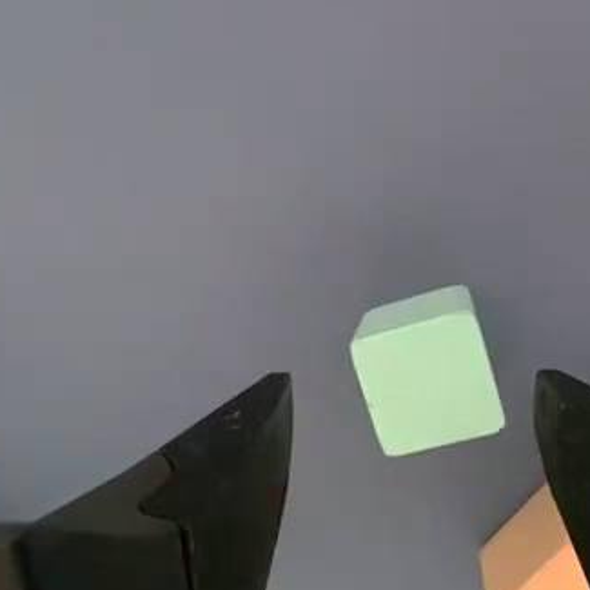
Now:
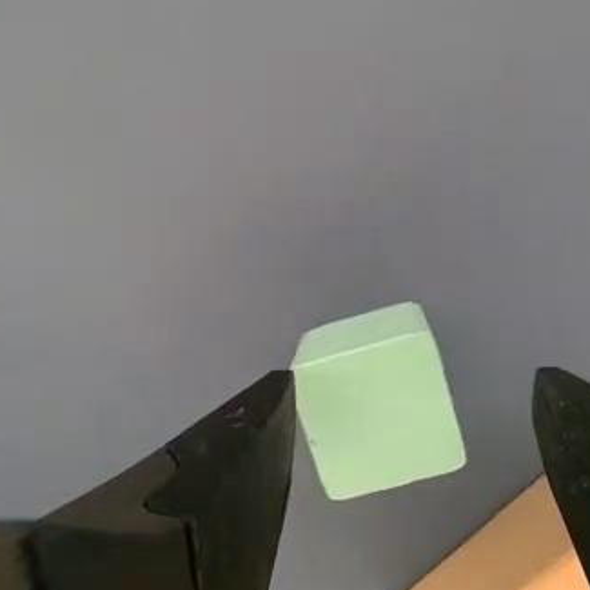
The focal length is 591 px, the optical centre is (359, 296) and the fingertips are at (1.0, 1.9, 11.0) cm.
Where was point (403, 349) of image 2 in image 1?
[449, 327]
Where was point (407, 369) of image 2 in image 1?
[452, 345]
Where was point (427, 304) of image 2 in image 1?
[473, 286]
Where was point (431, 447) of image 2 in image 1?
[471, 413]
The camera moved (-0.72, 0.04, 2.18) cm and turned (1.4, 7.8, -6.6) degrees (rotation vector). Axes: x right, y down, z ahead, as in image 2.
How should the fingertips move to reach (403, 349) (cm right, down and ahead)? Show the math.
Match in image 1: (449, 327)
Lens distortion: small
Without the rotation = (449, 327) rotated by (-1.4, -7.8, 6.6) degrees = (363, 347)
Disparity in x = 363 - 403 = -40 px
Pixels from centre = 363 - 359 = 4 px
Depth = (focal length · move right - pixels from centre · move ahead) / disparity = (591 · (-0.72) - 4 · 2.18) / (-40) = (-425.52 - 8.72) / (-40) = -434.24 / (-40) = 10.9 cm
Right of the camera = (x - centre x) · depth / focal length = (403 - 359) · 10.9 / 591 = 0.8 cm
Down from the camera = (y - centre y) · depth / focal length = (349 - 296) · 10.9 / 591 = 1.0 cm
From the fingertips = (right, down, depth) - fingertips = (0.8, 1.0, 10.9) - (1.0, 1.9, 11.0) = (-0.2, -0.9, -0.1) cm
Would the fingertips close on that exact spot? yes
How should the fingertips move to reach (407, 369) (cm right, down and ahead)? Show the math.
Match in image 1: (452, 345)
Lens distortion: small
Without the rotation = (452, 345) rotated by (-1.4, -7.8, 6.6) degrees = (364, 365)
Disparity in x = 364 - 407 = -43 px
Pixels from centre = 364 - 359 = 5 px
Depth = (focal length · move right - pixels from centre · move ahead) / disparity = (591 · (-0.72) - 5 · 2.18) / (-43) = (-425.52 - 10.9) / (-43) = -436.42 / (-43) = 10.1 cm
Right of the camera = (x - centre x) · depth / focal length = (407 - 359) · 10.1 / 591 = 0.8 cm
Down from the camera = (y - centre y) · depth / focal length = (369 - 296) · 10.1 / 591 = 1.2 cm
From the fingertips = (right, down, depth) - fingertips = (0.8, 1.2, 10.1) - (1.0, 1.9, 11.0) = (-0.2, -0.7, -0.9) cm
Would the fingertips close on that exact spot? yes
